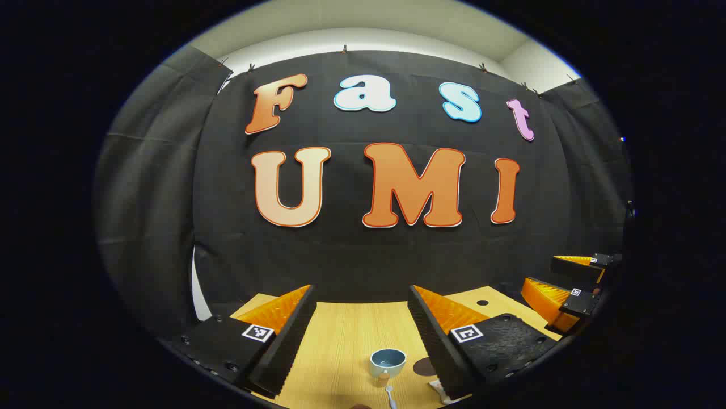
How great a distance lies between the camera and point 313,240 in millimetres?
663

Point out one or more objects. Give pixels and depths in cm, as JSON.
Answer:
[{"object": "wooden desktop", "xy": [340, 340], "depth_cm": 41.4}]

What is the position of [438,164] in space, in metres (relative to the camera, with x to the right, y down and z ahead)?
(0.293, -0.193, 0.628)

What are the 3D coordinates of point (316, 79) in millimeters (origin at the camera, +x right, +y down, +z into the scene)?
(-204, -662, 599)

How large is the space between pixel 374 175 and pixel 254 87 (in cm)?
82.6

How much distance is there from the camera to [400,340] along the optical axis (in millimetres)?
406

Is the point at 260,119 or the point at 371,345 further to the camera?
the point at 260,119

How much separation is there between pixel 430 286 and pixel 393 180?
52.6cm

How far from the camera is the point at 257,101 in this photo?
60.1 cm

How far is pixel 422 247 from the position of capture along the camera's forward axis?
0.670m

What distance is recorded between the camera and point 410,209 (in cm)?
63.8

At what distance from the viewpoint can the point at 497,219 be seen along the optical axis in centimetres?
64.3

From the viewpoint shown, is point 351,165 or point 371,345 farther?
point 351,165

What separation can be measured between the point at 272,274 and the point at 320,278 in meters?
0.216

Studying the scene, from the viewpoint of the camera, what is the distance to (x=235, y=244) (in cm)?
64.7

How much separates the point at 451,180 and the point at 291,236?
0.662 metres

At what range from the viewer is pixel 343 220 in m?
0.657
